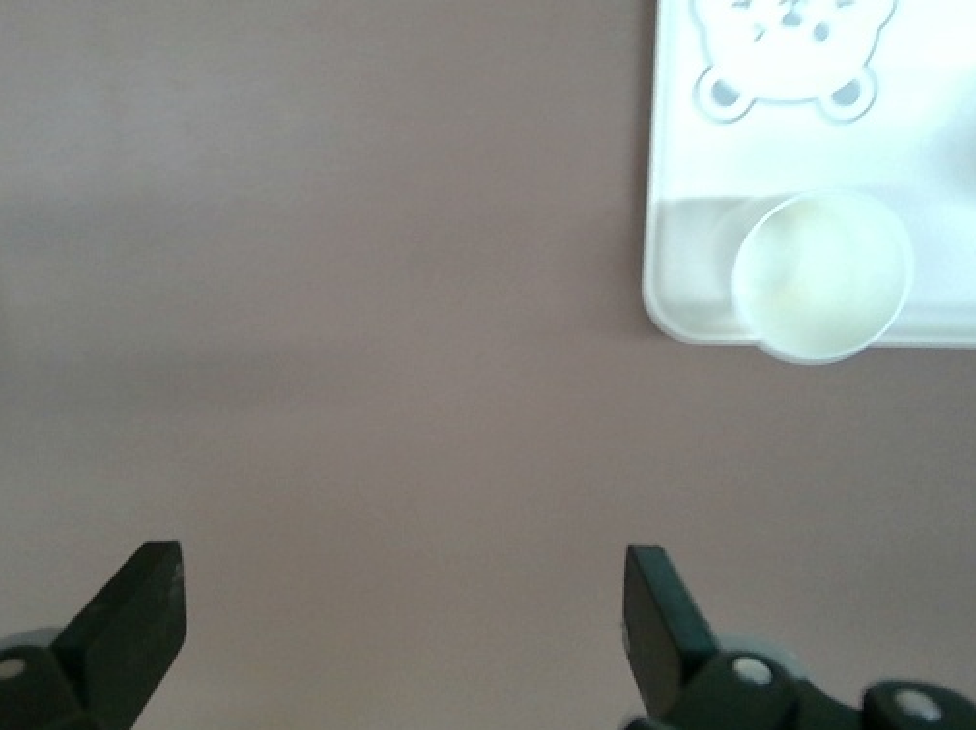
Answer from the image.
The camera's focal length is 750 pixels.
From the camera's view, the hand is located, with respect to the tray located at [947, 4], on the left.
The correct sideways move for the gripper to line up with the cup is to the right.
The vertical direction in the image that takes the gripper away from the tray located at [947, 4] is down.
The way the tray located at [947, 4] must go, vertically in the frame, to land at the cup is down.
